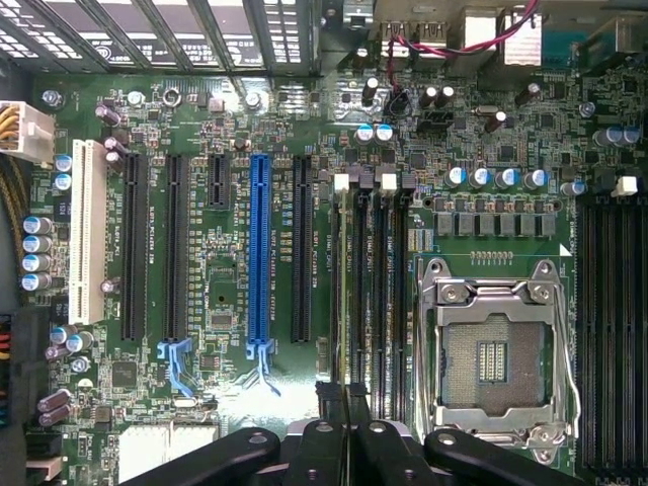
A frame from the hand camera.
Input: Find the depth of point (234,54). Don't use digits.
Output: eighteen centimetres
Input: Camera distance of point (85,461)? Don't use digits.
Output: nineteen centimetres
Input: Between point (38,166) and point (85,461), what's the distance? Don't use digits.
Output: fifteen centimetres
Input: How far is point (636,290) to point (236,398)? Don't use digits.
Output: twenty-one centimetres
Input: How distant is point (642,248) from point (50,95)? Don't use digits.
Output: thirty-one centimetres
Input: Depth reading at point (636,290)? Don't use digits.
Output: twenty centimetres
Input: Is the camera more than 8 centimetres away from point (236,398)?
Output: yes
